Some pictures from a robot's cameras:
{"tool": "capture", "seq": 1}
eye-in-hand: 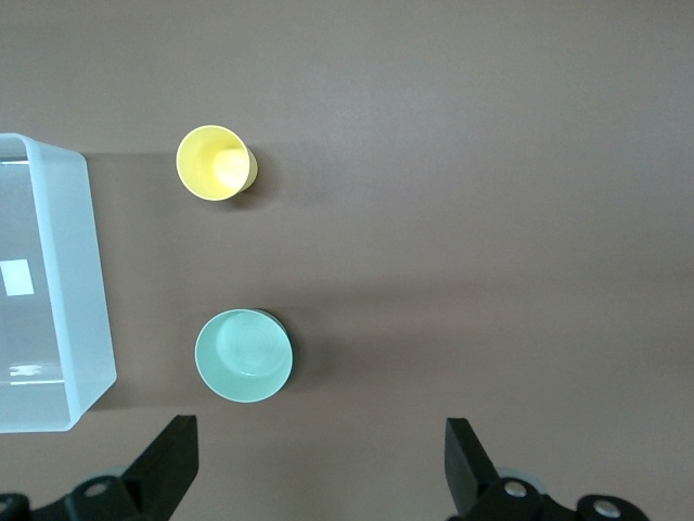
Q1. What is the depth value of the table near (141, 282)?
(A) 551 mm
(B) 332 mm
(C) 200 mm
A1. (A)

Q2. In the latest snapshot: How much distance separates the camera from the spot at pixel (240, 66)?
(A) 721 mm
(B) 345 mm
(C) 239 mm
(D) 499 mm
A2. (D)

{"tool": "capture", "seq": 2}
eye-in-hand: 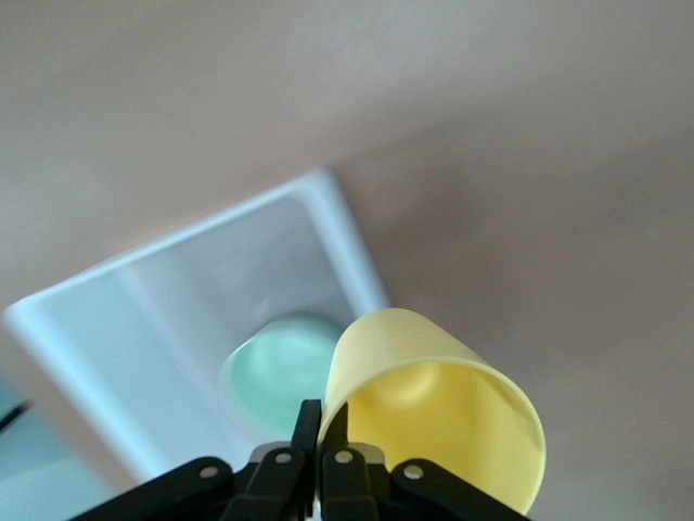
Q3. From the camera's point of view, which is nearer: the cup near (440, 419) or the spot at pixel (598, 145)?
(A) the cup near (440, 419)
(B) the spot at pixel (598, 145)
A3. (A)

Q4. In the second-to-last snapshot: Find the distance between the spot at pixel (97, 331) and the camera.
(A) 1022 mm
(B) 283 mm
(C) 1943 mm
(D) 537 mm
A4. (D)

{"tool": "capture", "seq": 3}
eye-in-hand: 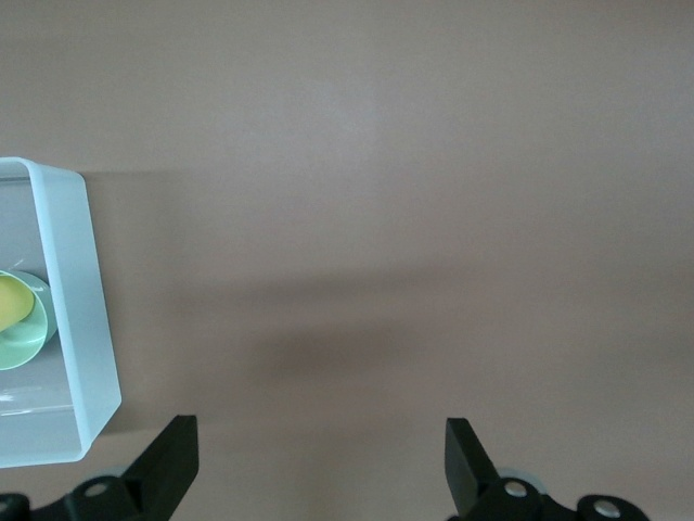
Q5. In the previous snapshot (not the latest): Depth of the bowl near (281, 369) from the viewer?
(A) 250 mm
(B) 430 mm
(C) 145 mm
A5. (B)

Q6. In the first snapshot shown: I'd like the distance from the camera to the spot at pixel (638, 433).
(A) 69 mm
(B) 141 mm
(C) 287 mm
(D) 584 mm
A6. (D)

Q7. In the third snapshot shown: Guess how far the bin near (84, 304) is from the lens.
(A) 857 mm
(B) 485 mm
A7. (B)

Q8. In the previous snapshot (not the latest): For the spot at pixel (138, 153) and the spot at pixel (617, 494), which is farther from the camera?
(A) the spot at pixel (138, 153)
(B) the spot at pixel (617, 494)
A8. (B)

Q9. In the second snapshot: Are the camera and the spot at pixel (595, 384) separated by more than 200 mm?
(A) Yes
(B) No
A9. (A)

